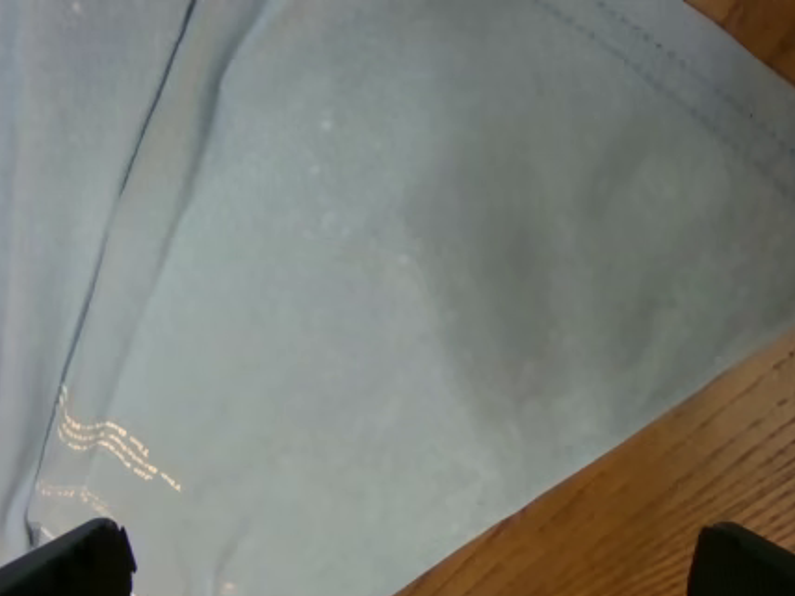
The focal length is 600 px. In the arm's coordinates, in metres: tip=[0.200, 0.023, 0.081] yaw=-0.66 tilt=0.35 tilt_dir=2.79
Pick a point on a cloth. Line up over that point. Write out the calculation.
Cloth: pixel (298, 260)
Spot straight below the gripper: (521, 299)
Error right in the image ≈ -0.072 m
Error up in the image ≈ 0.000 m
Image right, in the arm's axes = (cos(yaw), sin(yaw)) = (cos(-0.66), sin(-0.66)) = (0.790, -0.613)
Image up, in the arm's axes = (-sin(yaw), cos(yaw)) = (0.613, 0.790)
Move = error right * image right + error up * image up = -0.072 * (0.790, -0.613) + 0.000 * (0.613, 0.790) = (-0.057, 0.044) m
Goal = tip + move = (0.200, 0.023) + (-0.057, 0.044) = (0.143, 0.067) m
Length of the move = sqrt((-0.057)^2 + 0.044^2) = 0.072 m
Lined up already (within 0.02 m)? 0.072 >= 0.02, so no
